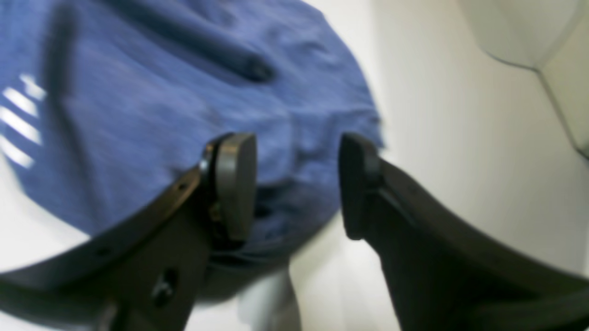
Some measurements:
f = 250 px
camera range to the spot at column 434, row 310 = 2.4 inches
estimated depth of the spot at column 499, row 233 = 6.8 inches
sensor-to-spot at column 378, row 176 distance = 3.2 inches
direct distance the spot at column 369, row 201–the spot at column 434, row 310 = 1.3 inches
